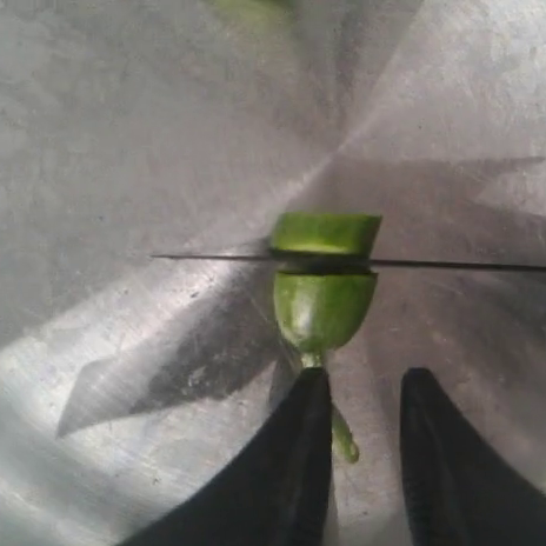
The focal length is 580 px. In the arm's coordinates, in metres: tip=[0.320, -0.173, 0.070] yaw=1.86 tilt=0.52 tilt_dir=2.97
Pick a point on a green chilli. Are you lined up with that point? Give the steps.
Green chilli: at (324, 308)
Going straight down, the gripper lands at: (328, 386)
Offset right in the picture ~ -0.007 m
Offset up in the picture ~ 0.021 m
Picture right, in the arm's axes = (cos(yaw), sin(yaw)) = (cos(1.86), sin(1.86)) = (-0.285, 0.958)
Picture up, in the arm's axes = (-sin(yaw), cos(yaw)) = (-0.958, -0.285)
Move = offset right * picture right + offset up * picture up = -0.007 * (-0.285, 0.958) + 0.021 * (-0.958, -0.285) = (-0.018, -0.013) m
Target = tip + move = (0.320, -0.173) + (-0.018, -0.013) = (0.302, -0.186) m
Distance to move = sqrt((-0.018)**2 + (-0.013)**2) = 0.022 m
Lined up (within 0.02 m)? 0.022 >= 0.02, so no
